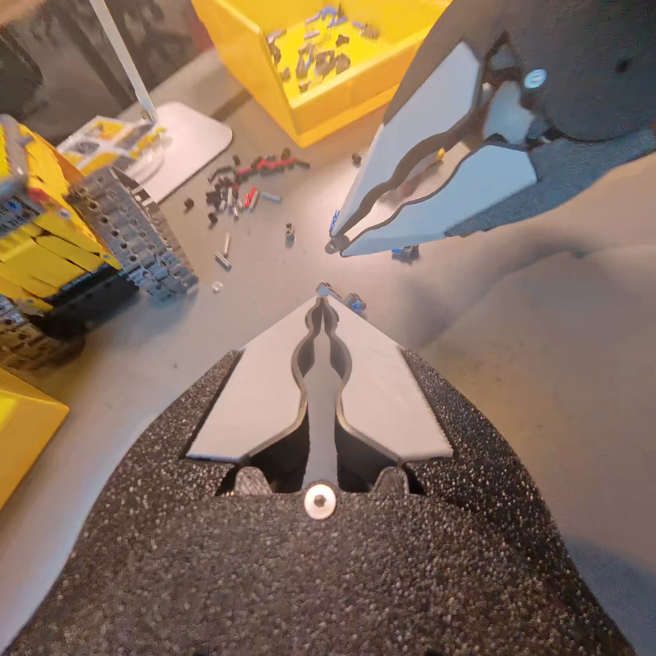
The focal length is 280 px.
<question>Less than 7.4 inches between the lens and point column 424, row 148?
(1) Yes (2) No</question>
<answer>1</answer>
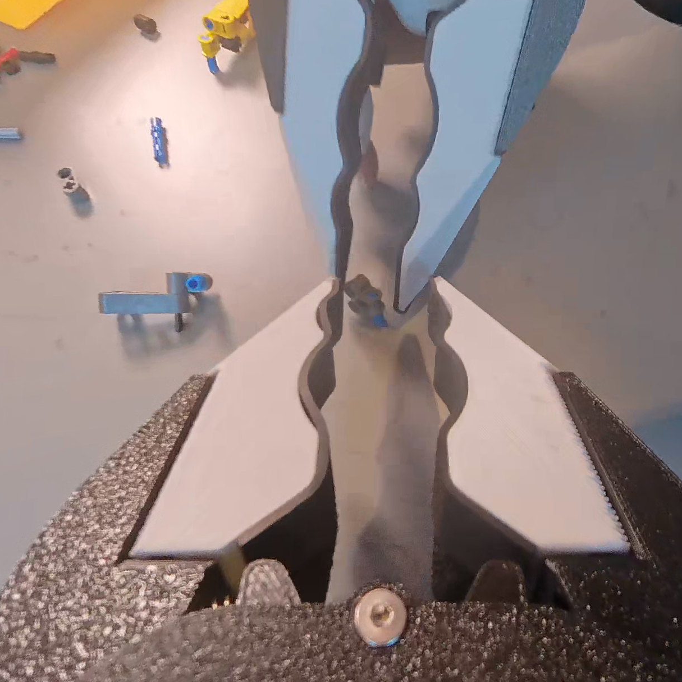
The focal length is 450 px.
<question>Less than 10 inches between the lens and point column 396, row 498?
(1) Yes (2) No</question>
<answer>1</answer>
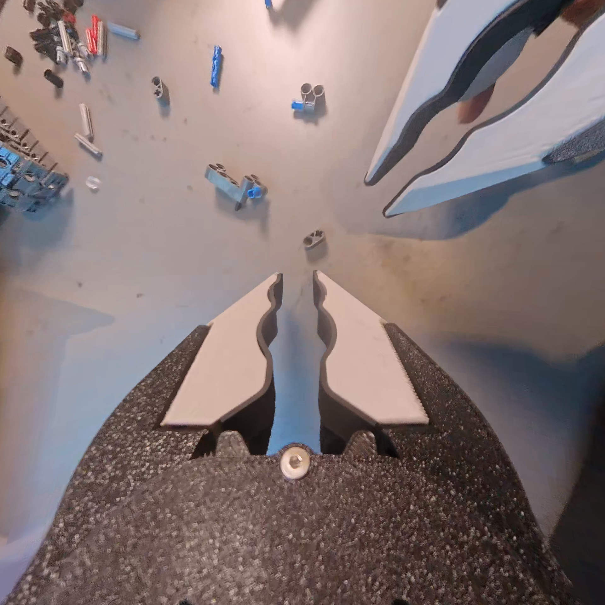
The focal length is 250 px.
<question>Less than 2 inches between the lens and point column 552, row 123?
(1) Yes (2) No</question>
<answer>2</answer>
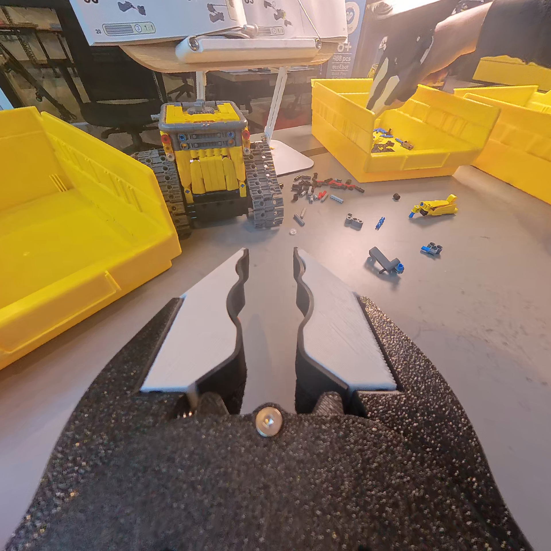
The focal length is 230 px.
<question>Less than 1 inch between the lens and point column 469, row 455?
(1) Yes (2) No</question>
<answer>2</answer>
